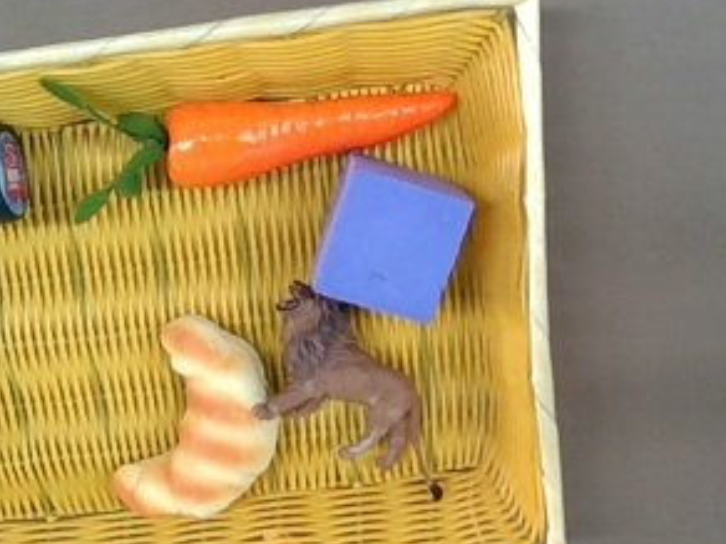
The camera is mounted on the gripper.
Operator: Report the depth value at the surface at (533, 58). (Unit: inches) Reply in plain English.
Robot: That's 17.1 inches.
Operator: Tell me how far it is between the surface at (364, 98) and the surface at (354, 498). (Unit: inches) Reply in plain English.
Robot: ~8.6 inches
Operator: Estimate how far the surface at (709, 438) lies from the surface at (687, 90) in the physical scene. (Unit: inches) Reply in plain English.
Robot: It's about 7.7 inches.
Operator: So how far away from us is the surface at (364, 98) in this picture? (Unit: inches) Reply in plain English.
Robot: 18.7 inches from the camera.
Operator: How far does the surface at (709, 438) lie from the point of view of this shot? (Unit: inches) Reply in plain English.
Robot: The depth is 21.1 inches.
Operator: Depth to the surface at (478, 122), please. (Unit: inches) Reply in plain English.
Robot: 18.8 inches from the camera.
